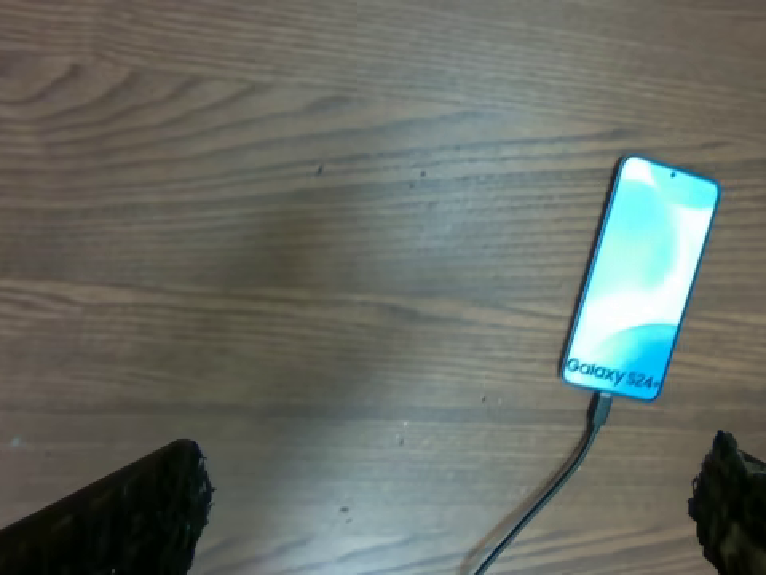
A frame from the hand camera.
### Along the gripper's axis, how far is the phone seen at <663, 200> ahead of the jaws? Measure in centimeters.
26 centimeters

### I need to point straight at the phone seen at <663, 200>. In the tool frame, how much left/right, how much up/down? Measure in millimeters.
right: 134 millimeters, down: 27 millimeters

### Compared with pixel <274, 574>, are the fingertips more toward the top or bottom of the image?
top

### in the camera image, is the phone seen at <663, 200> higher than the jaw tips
yes

